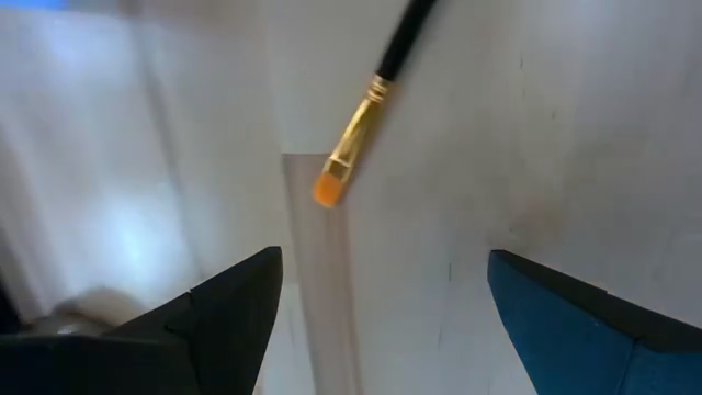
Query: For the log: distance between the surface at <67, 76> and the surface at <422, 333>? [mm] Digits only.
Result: 165
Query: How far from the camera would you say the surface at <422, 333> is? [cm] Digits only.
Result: 13.2
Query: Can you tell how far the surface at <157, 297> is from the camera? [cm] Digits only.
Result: 16.5
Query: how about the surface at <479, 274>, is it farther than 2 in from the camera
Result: yes
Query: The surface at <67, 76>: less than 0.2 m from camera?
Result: yes
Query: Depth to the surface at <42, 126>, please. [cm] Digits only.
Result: 14.5
